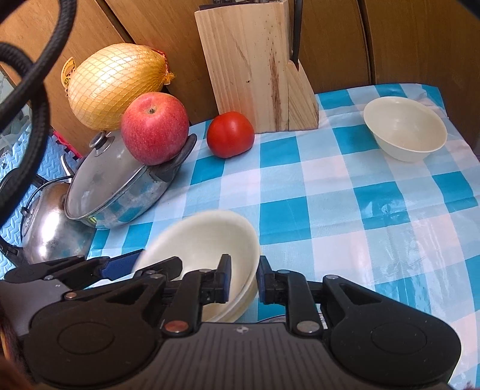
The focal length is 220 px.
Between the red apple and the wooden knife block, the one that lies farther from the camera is the wooden knife block.
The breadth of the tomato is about 7.1 cm.
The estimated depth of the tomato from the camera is 30.3 cm.
